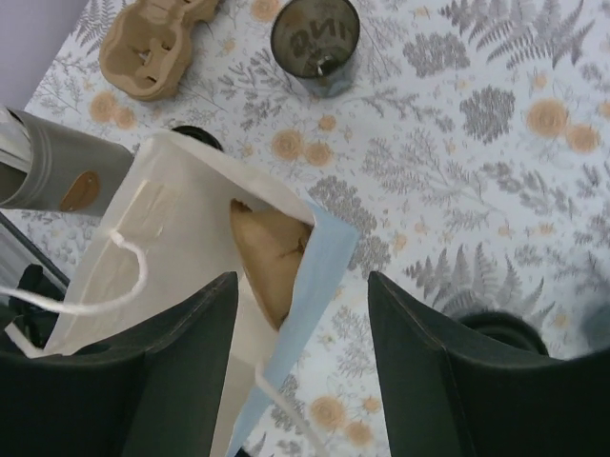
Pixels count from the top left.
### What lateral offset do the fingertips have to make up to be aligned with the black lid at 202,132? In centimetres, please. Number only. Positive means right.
-12.5

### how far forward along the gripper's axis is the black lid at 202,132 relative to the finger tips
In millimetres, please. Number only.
302

